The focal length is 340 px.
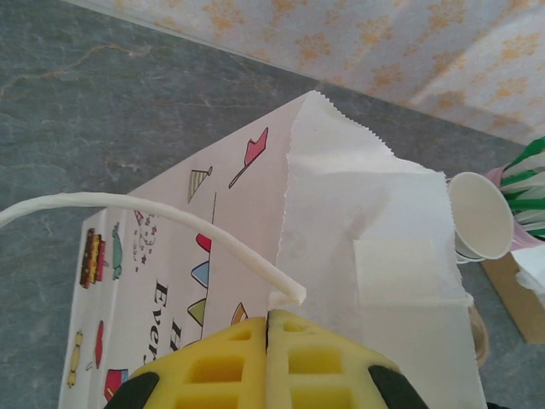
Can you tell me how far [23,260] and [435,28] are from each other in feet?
1.951

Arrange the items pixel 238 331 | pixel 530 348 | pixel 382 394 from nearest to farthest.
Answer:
pixel 382 394, pixel 238 331, pixel 530 348

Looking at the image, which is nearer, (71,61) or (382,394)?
(382,394)

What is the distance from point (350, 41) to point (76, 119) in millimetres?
399

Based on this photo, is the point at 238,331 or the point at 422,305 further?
the point at 422,305

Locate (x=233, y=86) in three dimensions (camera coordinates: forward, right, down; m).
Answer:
(0.488, -0.050, -0.173)

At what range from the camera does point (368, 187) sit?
0.171m

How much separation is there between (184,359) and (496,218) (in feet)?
1.193

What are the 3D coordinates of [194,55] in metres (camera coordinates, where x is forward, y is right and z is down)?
(0.480, -0.106, -0.215)

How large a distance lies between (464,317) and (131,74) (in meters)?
0.447

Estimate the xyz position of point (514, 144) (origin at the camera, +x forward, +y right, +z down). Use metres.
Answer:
(0.706, 0.525, -0.130)

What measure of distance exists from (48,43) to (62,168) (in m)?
0.168

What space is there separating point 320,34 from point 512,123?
17.96 inches

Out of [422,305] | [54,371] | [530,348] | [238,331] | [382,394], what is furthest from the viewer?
[530,348]

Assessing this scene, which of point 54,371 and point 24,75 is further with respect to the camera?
point 24,75

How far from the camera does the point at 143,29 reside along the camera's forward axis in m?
0.463

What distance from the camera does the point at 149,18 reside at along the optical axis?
0.481 metres

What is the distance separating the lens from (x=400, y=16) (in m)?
0.466

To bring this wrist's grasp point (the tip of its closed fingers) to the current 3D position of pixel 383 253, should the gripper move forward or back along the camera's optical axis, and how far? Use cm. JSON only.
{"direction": "forward", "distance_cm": 7.8}

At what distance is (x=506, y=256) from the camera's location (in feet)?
1.657

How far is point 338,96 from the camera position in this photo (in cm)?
56.0

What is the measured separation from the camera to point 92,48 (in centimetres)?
42.7

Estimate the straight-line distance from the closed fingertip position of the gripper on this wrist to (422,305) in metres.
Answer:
0.112

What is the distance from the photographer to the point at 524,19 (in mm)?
463

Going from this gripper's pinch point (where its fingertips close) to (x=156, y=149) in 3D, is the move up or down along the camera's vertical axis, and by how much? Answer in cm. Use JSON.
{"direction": "up", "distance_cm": 10.4}

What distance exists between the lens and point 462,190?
1.073ft

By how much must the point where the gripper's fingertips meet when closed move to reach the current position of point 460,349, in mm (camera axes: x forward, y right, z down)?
(74, 96, 38)
